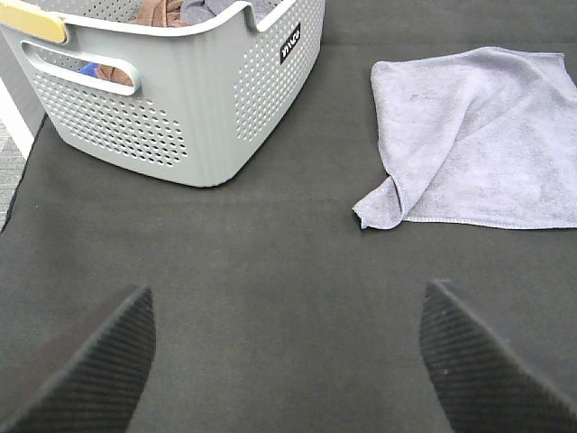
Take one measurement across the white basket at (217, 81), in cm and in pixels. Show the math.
Real size ≈ 29.0 cm
Opposite edges: (37, 93), (297, 93)
Size in the image = 297 − 37 = 260 px
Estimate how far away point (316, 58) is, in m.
0.667
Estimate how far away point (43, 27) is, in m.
0.360
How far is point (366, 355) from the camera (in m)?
0.369
